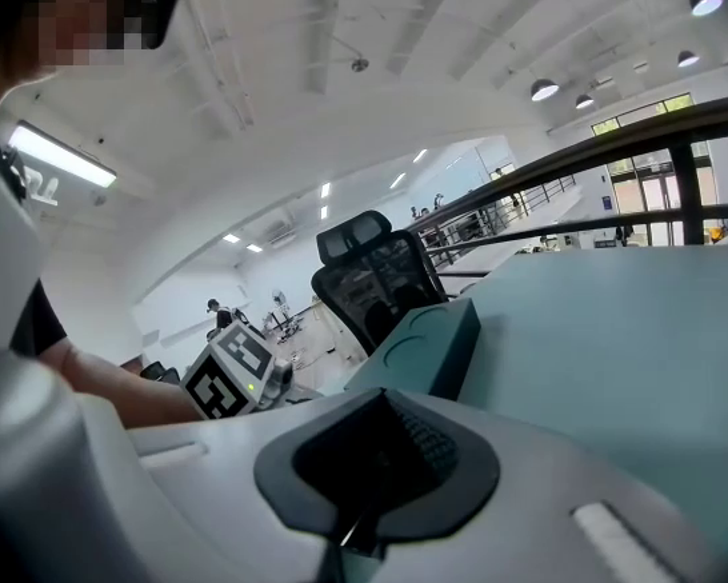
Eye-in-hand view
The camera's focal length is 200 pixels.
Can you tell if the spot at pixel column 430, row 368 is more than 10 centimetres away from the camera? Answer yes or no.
Yes.
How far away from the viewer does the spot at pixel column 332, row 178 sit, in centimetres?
270.5
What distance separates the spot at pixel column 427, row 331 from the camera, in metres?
0.334
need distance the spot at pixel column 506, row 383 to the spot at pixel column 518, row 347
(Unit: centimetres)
7.6
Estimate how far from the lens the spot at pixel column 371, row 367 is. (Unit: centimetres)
32.4
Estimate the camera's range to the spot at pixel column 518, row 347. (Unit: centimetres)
26.5
